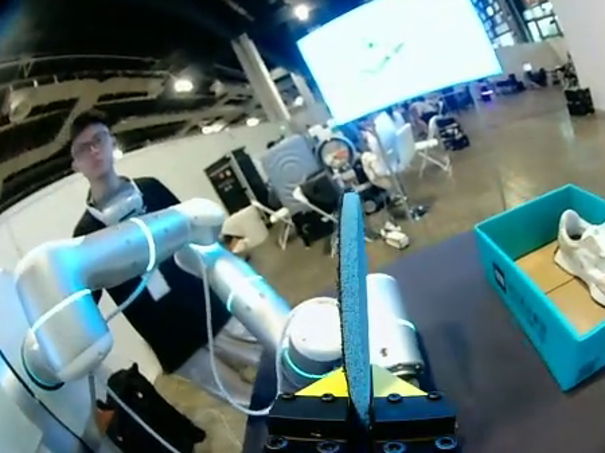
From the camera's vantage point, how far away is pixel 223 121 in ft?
20.735

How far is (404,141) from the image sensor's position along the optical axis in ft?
8.131

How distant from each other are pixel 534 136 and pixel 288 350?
4.547 m

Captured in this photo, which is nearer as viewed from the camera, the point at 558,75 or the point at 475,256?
the point at 475,256

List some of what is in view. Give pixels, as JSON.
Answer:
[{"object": "dark insole", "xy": [352, 281]}]

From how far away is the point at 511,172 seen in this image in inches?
99.72

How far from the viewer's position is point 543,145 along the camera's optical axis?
2634 mm

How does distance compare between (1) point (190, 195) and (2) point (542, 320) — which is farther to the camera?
(1) point (190, 195)

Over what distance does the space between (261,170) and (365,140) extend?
289.7 centimetres

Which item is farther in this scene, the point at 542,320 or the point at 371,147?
the point at 371,147

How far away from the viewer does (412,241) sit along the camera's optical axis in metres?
2.440

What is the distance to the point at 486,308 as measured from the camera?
0.482 m

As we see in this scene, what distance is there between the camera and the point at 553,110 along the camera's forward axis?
11.318 feet

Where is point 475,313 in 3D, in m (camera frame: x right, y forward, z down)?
(0.356, 0.489, 0.179)

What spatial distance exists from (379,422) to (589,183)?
2981 millimetres

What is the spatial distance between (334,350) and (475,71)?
147.8cm

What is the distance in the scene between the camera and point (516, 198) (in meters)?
2.075

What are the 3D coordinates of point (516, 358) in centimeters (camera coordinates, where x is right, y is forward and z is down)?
(36.1, 34.3, 22.3)
